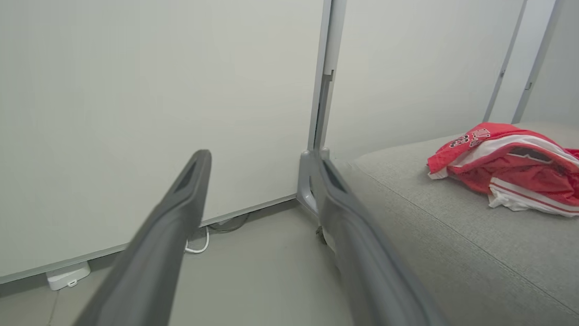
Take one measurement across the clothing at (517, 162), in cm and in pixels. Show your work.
Real size ~ 12.6 cm
Opposite edges: (511, 208), (522, 129)
Size in the image = sqrt((522 - 511)**2 + (208 - 129)**2) = 80 px
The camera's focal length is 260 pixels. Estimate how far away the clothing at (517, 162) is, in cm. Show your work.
Distance = focal length * real size / size in the image = 260 * 12.6 / 80 = 41.0 cm
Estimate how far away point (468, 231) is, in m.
0.38
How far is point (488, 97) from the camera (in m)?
1.32
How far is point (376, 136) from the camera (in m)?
1.01
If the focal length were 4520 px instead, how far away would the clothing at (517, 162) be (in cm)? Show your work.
Distance = focal length * real size / size in the image = 4520 * 12.6 / 80 = 711.9 cm
